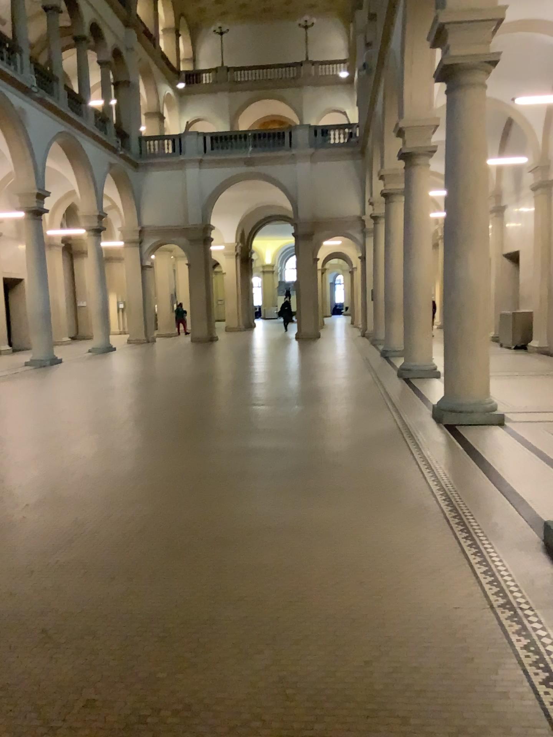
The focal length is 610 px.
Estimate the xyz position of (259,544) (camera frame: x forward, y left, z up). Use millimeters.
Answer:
(3859, 102, -1162)

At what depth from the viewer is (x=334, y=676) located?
2498 millimetres

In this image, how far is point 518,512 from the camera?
4152mm

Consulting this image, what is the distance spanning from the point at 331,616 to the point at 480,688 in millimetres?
789

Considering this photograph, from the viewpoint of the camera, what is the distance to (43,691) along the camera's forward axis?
96.4 inches

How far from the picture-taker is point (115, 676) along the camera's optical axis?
253 centimetres

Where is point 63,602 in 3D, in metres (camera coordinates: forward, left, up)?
(3.20, 1.11, -1.26)

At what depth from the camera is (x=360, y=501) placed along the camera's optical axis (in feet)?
15.0

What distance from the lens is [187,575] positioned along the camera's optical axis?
345cm

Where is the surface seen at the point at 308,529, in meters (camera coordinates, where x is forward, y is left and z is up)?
(4.08, -0.22, -1.13)

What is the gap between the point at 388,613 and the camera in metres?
2.98

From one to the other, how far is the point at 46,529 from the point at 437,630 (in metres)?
2.67

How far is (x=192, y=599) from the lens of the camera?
319 cm

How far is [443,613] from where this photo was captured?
296 cm
